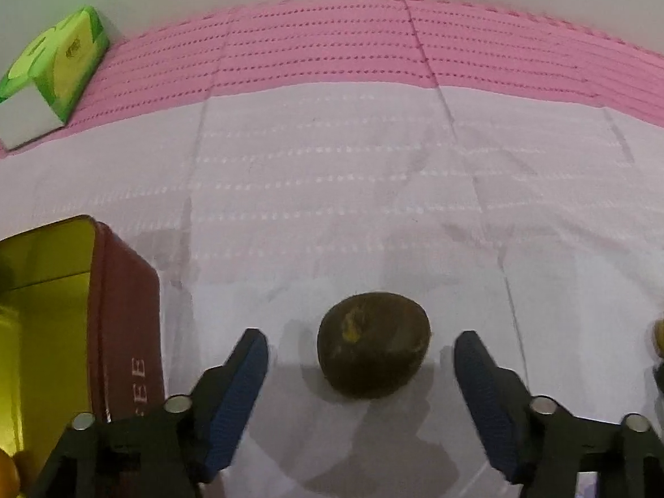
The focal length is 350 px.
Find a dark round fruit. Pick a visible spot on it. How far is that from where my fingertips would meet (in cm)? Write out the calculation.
Where the fingertips would meet: pixel (358, 334), depth ≈ 13.1 cm
Dark round fruit: pixel (372, 336), depth ≈ 11.2 cm
Ahead = object depth − fingertip depth = 11.2 − 13.1 = -1.9 cm
Right of the fingertips ≈ 0.5 cm
Down from the fingertips ≈ -0.4 cm
Total distance = √(ahead² + right² + down²) = √((-1.9)² + 0.5² + (-0.4)²) = 2.0 cm
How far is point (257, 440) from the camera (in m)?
0.119
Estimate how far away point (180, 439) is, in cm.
6.2
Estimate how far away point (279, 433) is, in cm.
12.1
